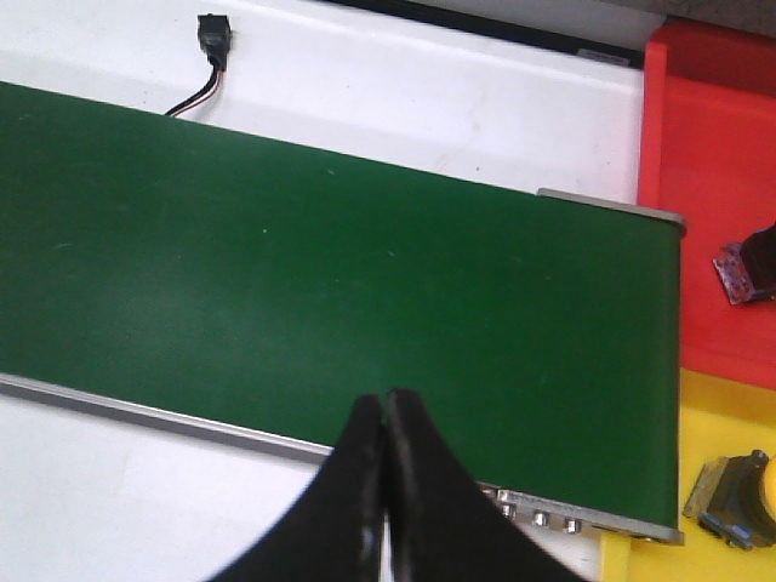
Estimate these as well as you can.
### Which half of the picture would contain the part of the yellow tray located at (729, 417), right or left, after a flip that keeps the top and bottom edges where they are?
left

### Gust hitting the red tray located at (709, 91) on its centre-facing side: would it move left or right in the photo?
right

